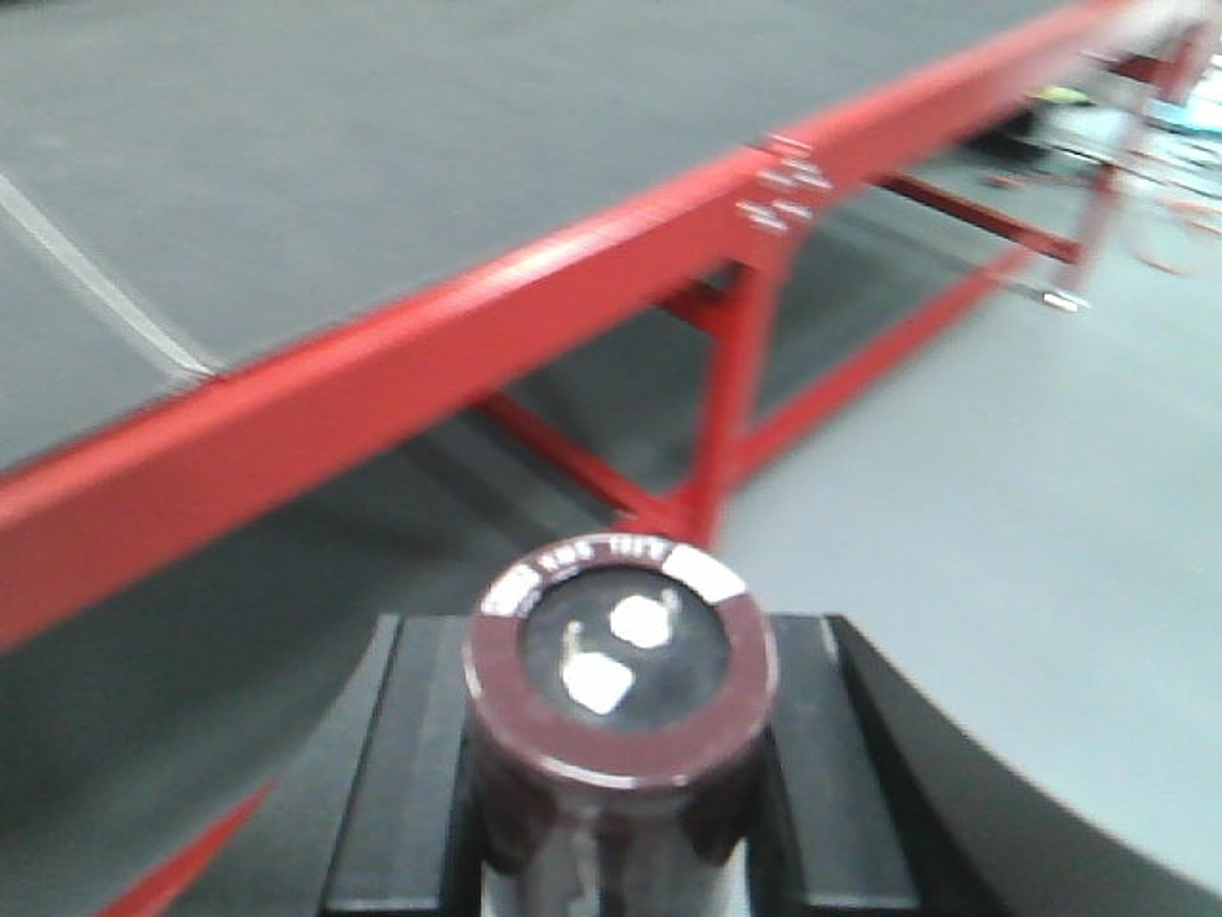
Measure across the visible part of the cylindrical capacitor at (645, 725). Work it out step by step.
Physical span ≈ 2.8 cm
Endpoints: (470, 725), (764, 725)
Apparent span = 764 - 470 = 294 px
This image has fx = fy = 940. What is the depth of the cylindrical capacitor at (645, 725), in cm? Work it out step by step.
Distance from the camera = focal length * physical span / apparent span = 940 * 2.8 / 294 = 9.0 cm
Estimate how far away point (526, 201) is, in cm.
83.0
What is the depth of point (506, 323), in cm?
75.8
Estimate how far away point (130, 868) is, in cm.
110.1
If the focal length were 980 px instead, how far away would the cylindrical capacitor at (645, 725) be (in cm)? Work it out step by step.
Distance from the camera = focal length * physical span / apparent span = 980 * 2.8 / 294 = 9.3 cm
